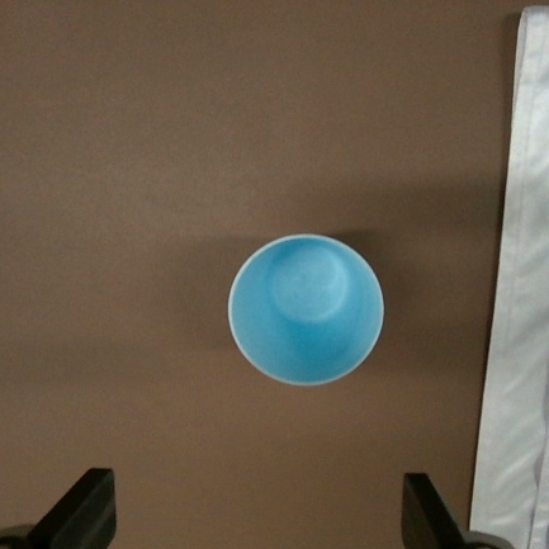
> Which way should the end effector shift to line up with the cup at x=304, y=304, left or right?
Right
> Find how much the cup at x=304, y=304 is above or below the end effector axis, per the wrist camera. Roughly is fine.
Up 2 inches
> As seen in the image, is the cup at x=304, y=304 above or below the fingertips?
Above
